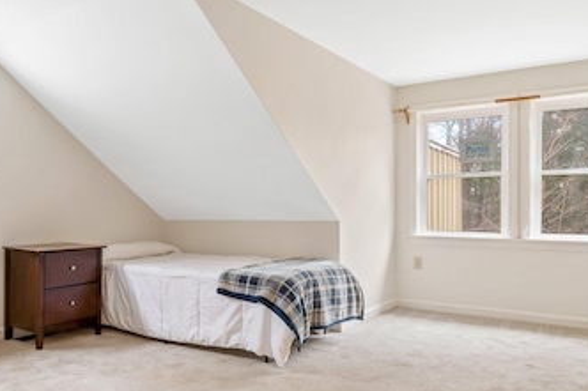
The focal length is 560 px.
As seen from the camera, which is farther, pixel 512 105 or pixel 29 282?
pixel 512 105

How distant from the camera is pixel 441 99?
18.0 feet

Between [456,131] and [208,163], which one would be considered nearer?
[208,163]

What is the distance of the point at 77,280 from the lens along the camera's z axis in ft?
12.4

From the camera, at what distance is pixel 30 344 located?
3575mm

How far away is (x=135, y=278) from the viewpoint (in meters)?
3.96

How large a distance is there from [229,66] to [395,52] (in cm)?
159

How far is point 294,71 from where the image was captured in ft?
13.0

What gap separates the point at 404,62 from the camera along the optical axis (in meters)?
4.83

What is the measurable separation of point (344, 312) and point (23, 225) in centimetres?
244

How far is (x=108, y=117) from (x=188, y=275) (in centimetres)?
137

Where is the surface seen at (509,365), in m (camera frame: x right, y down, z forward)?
(1.26, 1.03, 3.64)

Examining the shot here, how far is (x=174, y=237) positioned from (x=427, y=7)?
2965mm

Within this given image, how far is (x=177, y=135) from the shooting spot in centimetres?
411

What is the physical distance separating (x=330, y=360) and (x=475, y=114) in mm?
2902

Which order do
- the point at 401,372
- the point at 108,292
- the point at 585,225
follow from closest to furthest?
the point at 401,372 → the point at 108,292 → the point at 585,225

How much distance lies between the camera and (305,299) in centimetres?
361

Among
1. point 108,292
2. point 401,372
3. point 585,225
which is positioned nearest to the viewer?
point 401,372

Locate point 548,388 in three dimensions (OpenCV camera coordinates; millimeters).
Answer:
(1305, 1028, 3223)

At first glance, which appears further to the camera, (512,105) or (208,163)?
(512,105)

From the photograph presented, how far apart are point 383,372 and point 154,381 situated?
1321 millimetres

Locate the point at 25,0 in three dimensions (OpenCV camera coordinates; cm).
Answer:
(-154, -113, 303)

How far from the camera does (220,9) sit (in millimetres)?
3164
